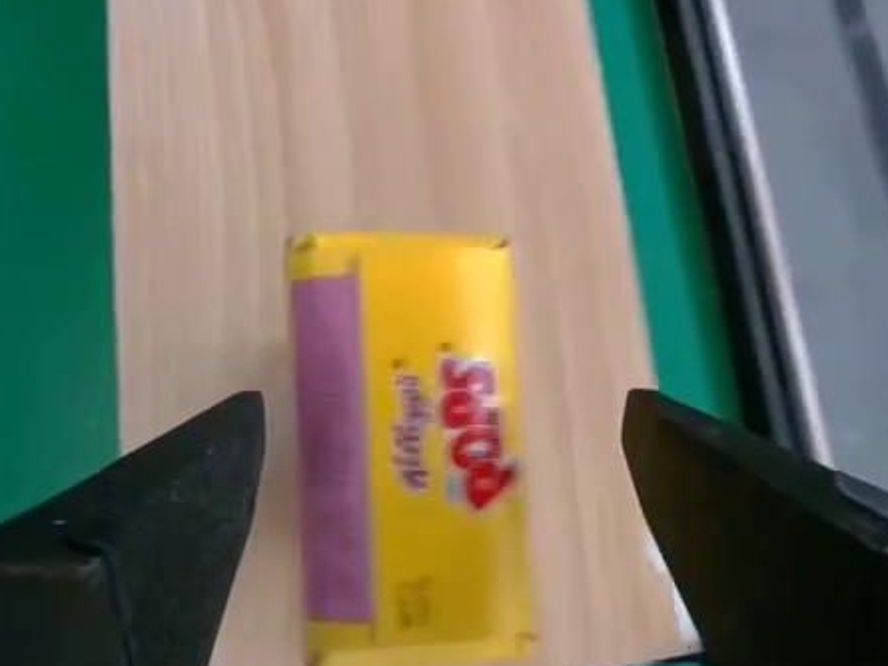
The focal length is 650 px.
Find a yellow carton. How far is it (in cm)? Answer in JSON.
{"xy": [414, 537], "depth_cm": 10.1}
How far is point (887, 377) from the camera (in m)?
1.292
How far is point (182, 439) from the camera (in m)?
0.085
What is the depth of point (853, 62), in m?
1.429
